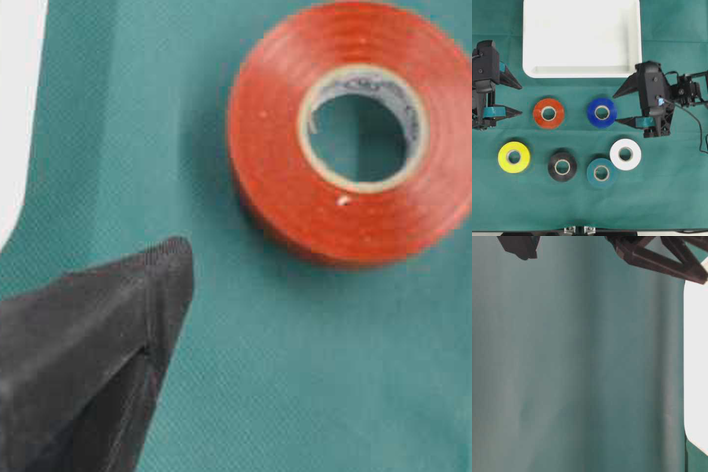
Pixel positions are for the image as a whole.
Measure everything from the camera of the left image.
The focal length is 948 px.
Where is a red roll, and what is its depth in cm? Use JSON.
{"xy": [440, 140], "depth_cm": 26.4}
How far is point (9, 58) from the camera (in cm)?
22.5
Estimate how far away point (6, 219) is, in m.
0.219
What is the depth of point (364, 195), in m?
0.257
